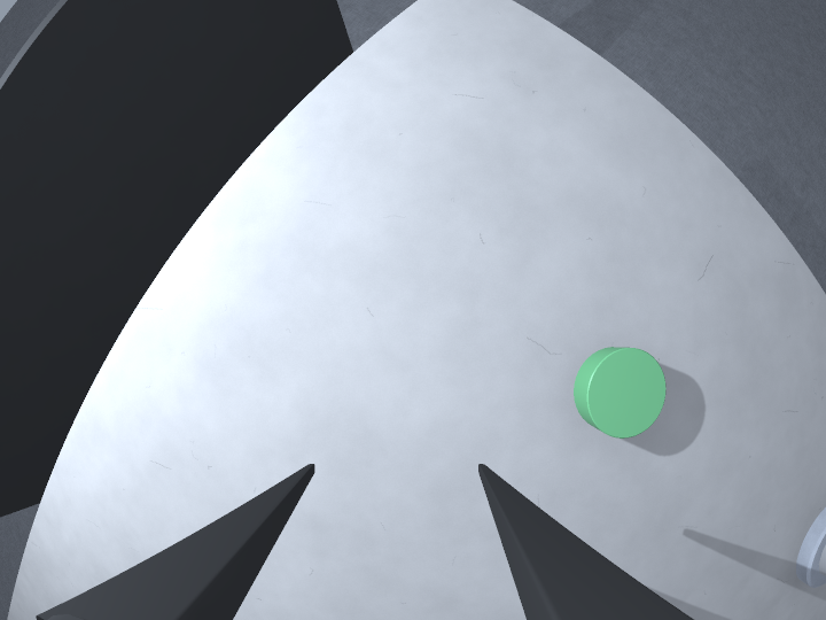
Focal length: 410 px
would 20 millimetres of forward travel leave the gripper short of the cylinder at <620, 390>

Yes.

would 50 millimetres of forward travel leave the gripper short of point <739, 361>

Yes.

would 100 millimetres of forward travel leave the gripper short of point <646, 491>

No.

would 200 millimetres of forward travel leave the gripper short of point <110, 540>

No.

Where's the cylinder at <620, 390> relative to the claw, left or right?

right

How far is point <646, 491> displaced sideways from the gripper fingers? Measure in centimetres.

right: 16.6

